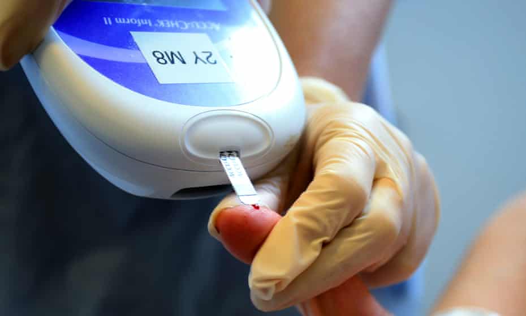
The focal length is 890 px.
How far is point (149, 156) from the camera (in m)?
0.298
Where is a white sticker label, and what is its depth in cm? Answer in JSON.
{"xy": [182, 58], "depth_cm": 32.4}
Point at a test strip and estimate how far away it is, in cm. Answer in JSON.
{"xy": [239, 178], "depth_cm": 30.0}
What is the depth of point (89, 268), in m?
0.333
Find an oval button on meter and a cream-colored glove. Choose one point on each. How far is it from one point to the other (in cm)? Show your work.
Oval button on meter: pixel (225, 136), depth ≈ 30.4 cm
Cream-colored glove: pixel (342, 205), depth ≈ 28.9 cm
Offset in the image plane ≈ 4.5 cm
Depth offset = 30.4 − 28.9 = 1.5 cm
Distance = √(offset in the image plane² + depth offset²) = √(4.5² + 1.5²) = 4.7 cm
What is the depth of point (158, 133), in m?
0.296
